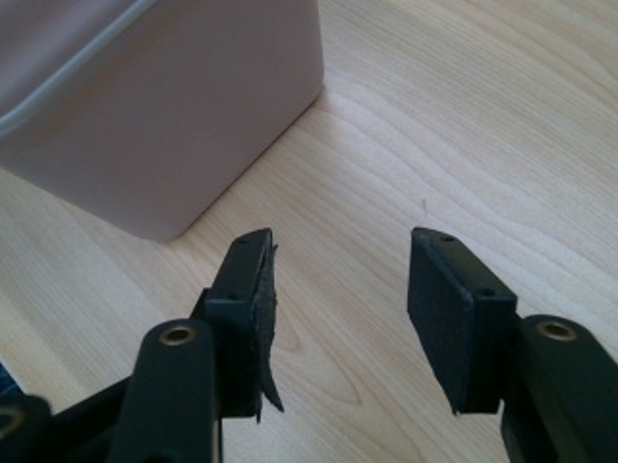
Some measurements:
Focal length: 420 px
Comparing how far the point at (176, 157) and the box @ (93, 107) are from the camera, the nearer is the box @ (93, 107).
Seen from the camera, the point at (539, 141) lies at a depth of 23.4 cm.
The box @ (93, 107) lies at a distance from the point at (168, 68) of about 3.0 cm.
Comparing how far the point at (168, 68) and the point at (236, 72) are from the camera, the nearer is the point at (168, 68).
The segment joining the point at (543, 438) and the point at (161, 176) has a length of 17.1 cm.
